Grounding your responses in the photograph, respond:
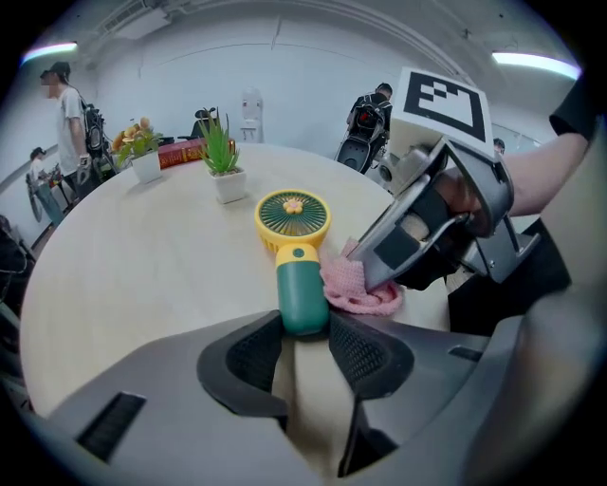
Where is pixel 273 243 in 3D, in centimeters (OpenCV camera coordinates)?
(-2.8, 0.2, 13.1)

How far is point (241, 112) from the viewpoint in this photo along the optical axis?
1.633 metres

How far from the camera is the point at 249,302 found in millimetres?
115

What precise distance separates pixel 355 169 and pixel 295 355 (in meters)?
1.753

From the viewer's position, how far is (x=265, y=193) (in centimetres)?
24.8

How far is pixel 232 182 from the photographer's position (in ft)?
0.620

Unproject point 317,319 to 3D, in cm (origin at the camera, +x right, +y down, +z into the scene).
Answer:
(0.9, 5.3, 9.0)

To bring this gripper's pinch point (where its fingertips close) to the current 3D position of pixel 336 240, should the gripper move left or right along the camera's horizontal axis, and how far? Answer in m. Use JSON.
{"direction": "right", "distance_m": 0.035}

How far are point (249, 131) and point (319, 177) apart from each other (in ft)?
7.368

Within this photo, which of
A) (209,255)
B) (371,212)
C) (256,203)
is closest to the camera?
(209,255)

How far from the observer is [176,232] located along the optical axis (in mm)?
154

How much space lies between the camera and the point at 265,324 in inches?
3.01

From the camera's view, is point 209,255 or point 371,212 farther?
point 371,212

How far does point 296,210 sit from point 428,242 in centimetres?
10.9

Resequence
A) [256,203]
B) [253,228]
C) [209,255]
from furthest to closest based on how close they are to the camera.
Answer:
[256,203], [253,228], [209,255]

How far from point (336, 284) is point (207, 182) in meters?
0.314

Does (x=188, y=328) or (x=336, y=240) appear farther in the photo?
(x=336, y=240)

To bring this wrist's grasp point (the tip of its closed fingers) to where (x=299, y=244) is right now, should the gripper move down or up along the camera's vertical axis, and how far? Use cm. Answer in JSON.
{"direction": "up", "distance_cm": 5.1}

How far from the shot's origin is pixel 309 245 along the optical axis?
0.117 metres

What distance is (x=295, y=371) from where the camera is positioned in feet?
0.269

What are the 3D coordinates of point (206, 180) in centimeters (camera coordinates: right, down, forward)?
(-20.9, -13.1, 26.2)

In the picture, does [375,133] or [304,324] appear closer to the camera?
[304,324]

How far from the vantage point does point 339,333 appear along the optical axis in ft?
0.273

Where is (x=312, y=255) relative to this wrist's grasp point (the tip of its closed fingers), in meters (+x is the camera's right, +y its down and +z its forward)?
(-0.001, -0.042, 0.001)

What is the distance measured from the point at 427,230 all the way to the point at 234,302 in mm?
155

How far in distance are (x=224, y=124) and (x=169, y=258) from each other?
271.8 cm

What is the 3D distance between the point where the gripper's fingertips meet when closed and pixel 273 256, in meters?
0.070
